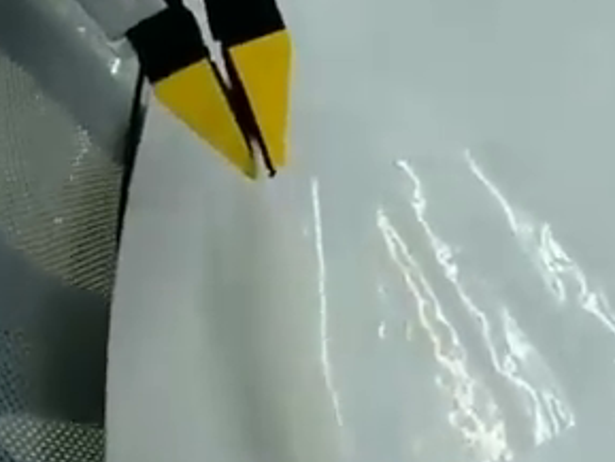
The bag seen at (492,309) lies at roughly 20 centimetres from the camera.
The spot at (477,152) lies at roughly 28 centimetres from the camera.
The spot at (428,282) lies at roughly 21 centimetres from the camera.
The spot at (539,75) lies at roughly 35 centimetres from the camera.
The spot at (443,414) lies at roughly 17 centimetres from the camera.
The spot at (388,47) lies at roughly 36 centimetres from the camera.
